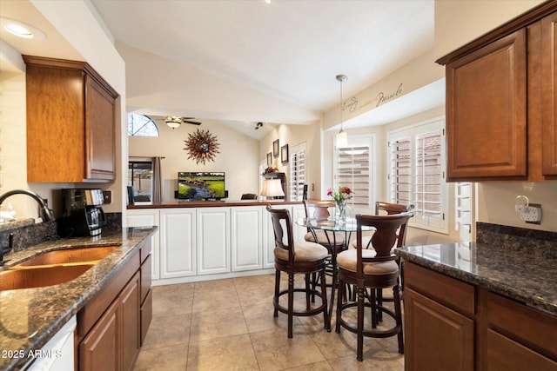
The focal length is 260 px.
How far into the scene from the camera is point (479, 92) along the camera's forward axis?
1.42 m

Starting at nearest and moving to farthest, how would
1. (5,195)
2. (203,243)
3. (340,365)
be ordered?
1. (5,195)
2. (340,365)
3. (203,243)

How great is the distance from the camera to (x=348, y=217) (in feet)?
11.2

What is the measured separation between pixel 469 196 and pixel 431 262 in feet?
4.99

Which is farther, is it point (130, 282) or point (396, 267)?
point (396, 267)

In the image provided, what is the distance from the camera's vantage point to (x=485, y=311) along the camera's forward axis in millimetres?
1089

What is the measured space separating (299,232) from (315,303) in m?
1.26

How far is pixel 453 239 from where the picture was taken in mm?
2734

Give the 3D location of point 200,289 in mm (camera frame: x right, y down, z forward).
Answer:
(-969, 1300, 3213)

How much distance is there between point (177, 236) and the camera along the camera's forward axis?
3.36 meters

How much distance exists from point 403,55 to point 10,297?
123 inches

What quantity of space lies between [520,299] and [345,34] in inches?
92.2

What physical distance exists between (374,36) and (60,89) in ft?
8.19

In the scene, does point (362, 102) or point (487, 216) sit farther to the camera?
point (362, 102)

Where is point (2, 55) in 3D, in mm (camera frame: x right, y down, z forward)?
(-1530, -723, 1430)

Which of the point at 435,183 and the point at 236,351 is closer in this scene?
the point at 236,351

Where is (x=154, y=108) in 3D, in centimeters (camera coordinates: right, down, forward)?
(-173, -108, 361)

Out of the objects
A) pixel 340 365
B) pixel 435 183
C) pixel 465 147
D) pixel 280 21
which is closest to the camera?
pixel 465 147

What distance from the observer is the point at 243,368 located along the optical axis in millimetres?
1840

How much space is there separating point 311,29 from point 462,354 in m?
2.63

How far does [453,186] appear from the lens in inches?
106

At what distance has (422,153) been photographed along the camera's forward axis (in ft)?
10.3

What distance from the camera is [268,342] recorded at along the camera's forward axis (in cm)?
213
